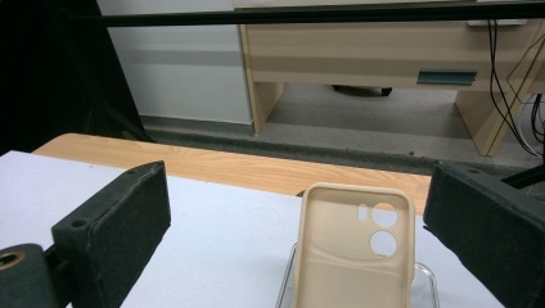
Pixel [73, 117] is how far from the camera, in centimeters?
Close to 140.5 centimeters.
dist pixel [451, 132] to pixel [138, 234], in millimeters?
Approximately 1777 millimeters.
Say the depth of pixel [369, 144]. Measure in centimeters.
It's about 150.1 centimeters away.
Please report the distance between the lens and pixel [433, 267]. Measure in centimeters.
Its depth is about 26.7 centimeters.
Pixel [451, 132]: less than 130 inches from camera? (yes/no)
Yes
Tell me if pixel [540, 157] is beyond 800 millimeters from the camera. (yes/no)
Yes
